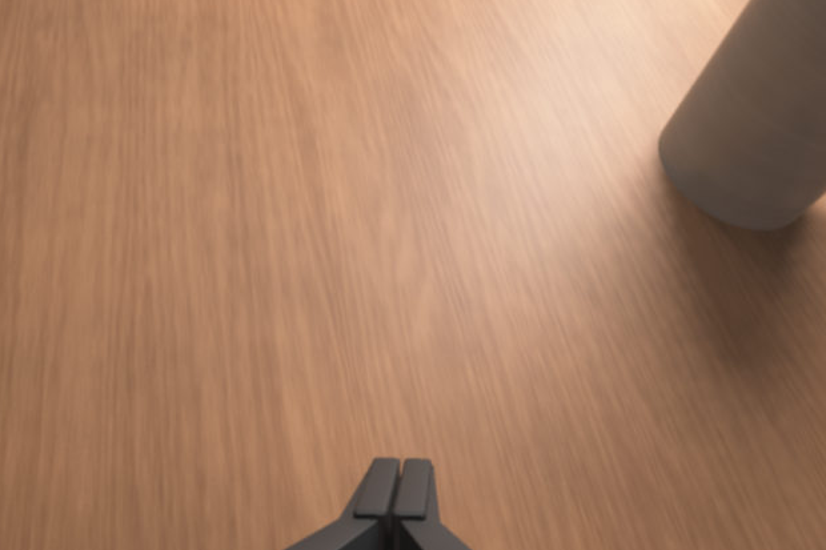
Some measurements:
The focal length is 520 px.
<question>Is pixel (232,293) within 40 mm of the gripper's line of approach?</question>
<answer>no</answer>
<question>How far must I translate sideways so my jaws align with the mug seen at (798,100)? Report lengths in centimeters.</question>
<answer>right 13.3 cm</answer>
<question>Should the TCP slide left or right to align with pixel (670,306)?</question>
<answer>right</answer>
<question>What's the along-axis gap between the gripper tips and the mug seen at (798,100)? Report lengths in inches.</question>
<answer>4.0 in</answer>
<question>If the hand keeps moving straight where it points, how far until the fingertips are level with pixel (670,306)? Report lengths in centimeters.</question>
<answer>10.8 cm</answer>
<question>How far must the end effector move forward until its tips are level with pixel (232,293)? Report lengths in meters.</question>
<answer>0.075 m</answer>
